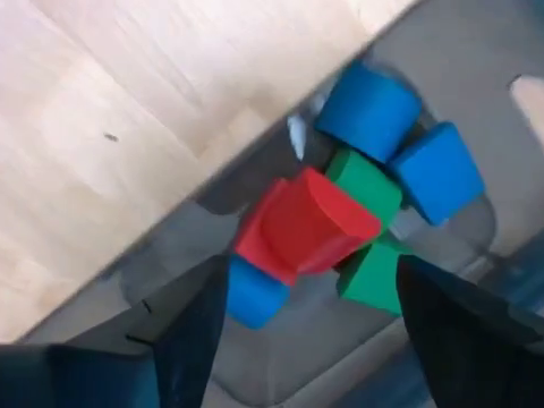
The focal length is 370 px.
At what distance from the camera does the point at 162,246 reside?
0.183m

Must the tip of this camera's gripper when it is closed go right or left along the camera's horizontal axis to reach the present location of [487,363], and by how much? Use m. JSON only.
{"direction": "right", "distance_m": 0.027}

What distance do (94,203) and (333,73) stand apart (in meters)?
0.127

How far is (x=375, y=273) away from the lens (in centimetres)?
16.0

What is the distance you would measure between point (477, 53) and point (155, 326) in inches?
6.97

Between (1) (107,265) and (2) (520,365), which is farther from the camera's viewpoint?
(1) (107,265)

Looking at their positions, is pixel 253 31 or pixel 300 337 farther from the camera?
pixel 300 337

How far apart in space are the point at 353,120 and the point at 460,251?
97 mm

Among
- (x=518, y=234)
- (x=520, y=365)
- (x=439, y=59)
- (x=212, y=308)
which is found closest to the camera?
(x=520, y=365)

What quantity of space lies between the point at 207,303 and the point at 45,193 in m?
0.132

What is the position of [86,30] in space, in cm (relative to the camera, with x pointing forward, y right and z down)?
(15.7, -7.9, -7.4)

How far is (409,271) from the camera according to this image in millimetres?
95

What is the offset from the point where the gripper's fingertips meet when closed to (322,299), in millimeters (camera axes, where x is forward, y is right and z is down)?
(85, 14, 31)

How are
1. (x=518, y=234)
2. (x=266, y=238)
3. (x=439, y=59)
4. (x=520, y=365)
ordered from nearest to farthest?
(x=520, y=365) → (x=266, y=238) → (x=439, y=59) → (x=518, y=234)

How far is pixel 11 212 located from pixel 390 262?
178mm

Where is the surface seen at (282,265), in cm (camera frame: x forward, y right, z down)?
(14.5, 0.4, 2.4)

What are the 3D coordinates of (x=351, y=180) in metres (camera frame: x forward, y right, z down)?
(0.151, 0.033, -0.009)

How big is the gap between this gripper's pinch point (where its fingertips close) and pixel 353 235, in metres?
0.028

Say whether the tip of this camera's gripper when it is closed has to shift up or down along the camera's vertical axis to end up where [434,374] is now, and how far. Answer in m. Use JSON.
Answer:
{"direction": "down", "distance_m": 0.020}

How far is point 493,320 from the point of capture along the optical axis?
0.065m

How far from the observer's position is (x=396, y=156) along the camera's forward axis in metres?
0.164

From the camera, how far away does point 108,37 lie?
0.158m

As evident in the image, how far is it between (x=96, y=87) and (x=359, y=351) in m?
0.189

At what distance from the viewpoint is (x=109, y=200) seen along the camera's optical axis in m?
0.176

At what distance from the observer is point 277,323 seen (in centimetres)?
19.7

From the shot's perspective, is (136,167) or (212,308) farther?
(136,167)

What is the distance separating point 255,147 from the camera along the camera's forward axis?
0.172 m
